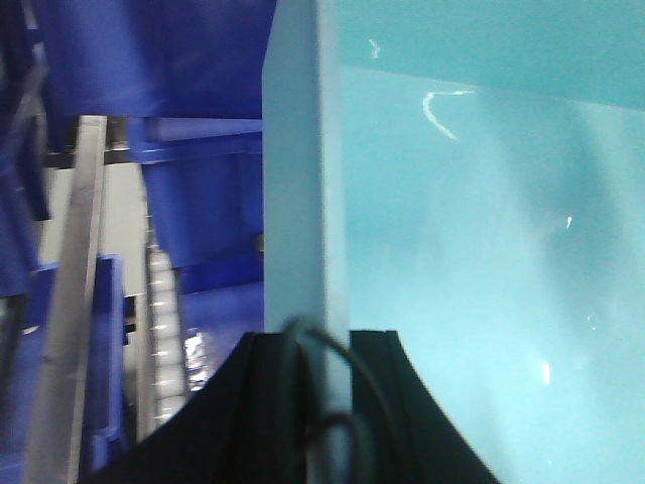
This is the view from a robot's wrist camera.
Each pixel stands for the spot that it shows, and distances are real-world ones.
Query: How far is point (604, 336) located from point (565, 151)? Round it.
Result: 9cm
Query: How far is point (389, 165) located from point (150, 109)? Round it.
Result: 31cm
Query: How far is point (553, 361) located from point (613, 305)? Round it.
Result: 6cm
Query: which of point (150, 109) and point (433, 158) does the camera see from farther away
Result: point (150, 109)
Query: Estimate depth: point (565, 151). Round it.
Result: 24cm
